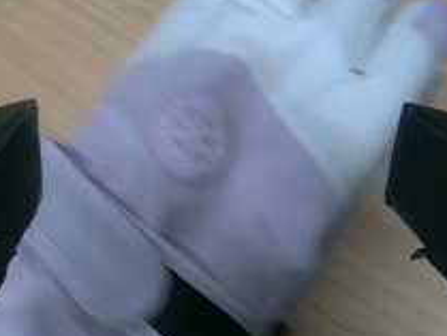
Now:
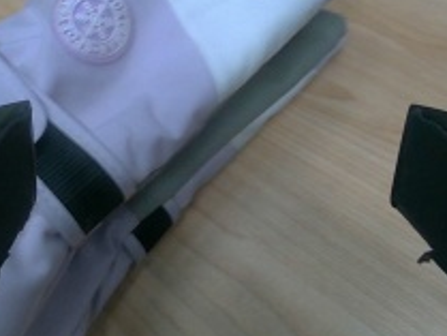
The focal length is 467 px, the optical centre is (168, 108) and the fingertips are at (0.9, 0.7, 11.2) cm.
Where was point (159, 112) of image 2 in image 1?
[279, 236]
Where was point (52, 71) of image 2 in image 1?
[160, 205]
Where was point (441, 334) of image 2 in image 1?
out of view
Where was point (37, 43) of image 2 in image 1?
[134, 166]
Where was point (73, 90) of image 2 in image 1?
[183, 221]
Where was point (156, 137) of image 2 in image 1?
[282, 269]
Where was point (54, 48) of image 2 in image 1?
[157, 174]
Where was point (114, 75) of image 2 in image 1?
[221, 194]
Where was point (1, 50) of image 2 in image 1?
[90, 170]
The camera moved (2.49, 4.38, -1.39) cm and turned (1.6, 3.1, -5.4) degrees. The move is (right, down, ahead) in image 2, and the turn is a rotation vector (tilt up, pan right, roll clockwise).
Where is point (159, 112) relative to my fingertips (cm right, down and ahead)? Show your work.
In image 1: (279, 236)
Lens distortion: small
With the camera's turn undone = (279, 236) rotated by (-1.6, -3.1, 5.4) degrees = (240, 257)
Parallax in y = 257 - 112 = 145 px
Pixels from centre = 257 - 108 = 149 px
Depth = (focal length * move down - pixels from centre * move ahead) / parallax = (467 * 4.38 - 149 * (-1.39)) / 145 = (2045.46 - (-207.11)) / 145 = 2252.57 / 145 = 15.5 cm
Right of the camera = (x - centre x) * depth / focal length = (159 - 168) * 15.5 / 467 = -0.3 cm
Down from the camera = (y - centre y) * depth / focal length = (112 - 108) * 15.5 / 467 = 0.1 cm
Offset = (right, down, depth) - fingertips = (-0.3, 0.1, 15.5) - (0.9, 0.7, 11.2) = (-1.2, -0.6, 4.3) cm
Between the fingers? no
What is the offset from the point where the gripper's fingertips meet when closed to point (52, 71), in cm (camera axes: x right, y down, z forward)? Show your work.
In image 1: (160, 205)
Lens distortion: small
With the camera's turn undone = (160, 205) rotated by (-1.6, -3.1, 5.4) degrees = (125, 217)
Parallax in y = 217 - 71 = 146 px
Pixels from centre = 217 - 108 = 109 px
Depth = (focal length * move down - pixels from centre * move ahead) / parallax = (467 * 4.38 - 109 * (-1.39)) / 146 = (2045.46 - (-151.51)) / 146 = 2196.97 / 146 = 15.0 cm
Right of the camera = (x - centre x) * depth / focal length = (52 - 168) * 15.0 / 467 = -3.7 cm
Down from the camera = (y - centre y) * depth / focal length = (71 - 108) * 15.0 / 467 = -1.2 cm
Offset = (right, down, depth) - fingertips = (-3.7, -1.2, 15.0) - (0.9, 0.7, 11.2) = (-4.6, -1.9, 3.8) cm
Between the fingers? no
